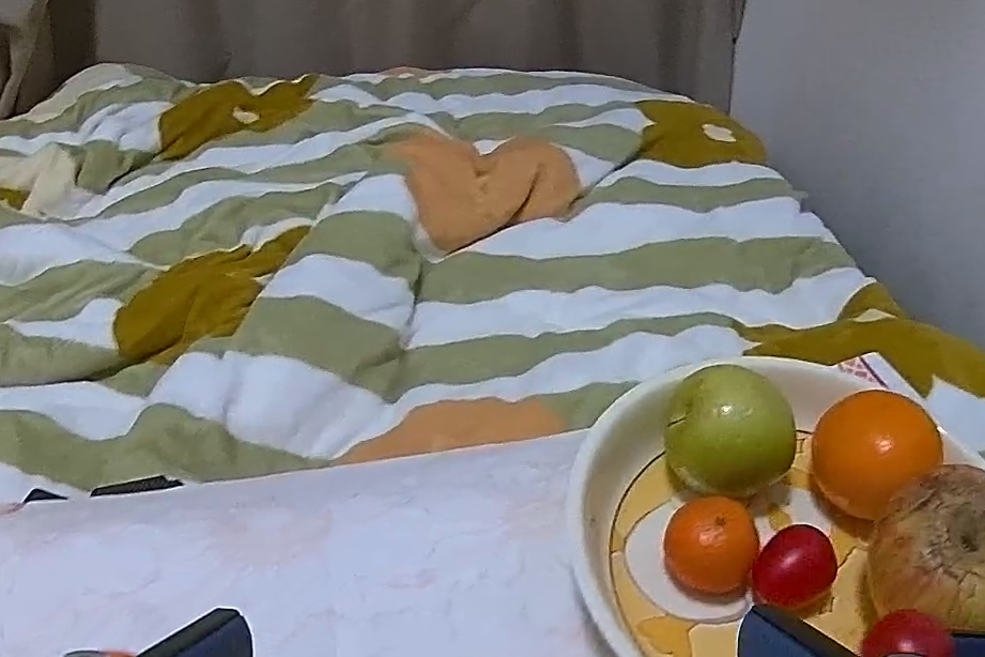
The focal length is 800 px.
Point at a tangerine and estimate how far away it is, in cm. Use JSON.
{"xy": [711, 547], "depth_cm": 27.8}
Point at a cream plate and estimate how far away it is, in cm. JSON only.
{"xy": [676, 643], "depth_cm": 27.6}
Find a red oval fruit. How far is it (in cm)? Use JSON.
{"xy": [795, 566], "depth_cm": 27.4}
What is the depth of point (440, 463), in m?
0.357
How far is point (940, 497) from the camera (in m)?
0.253
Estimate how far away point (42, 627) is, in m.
0.269
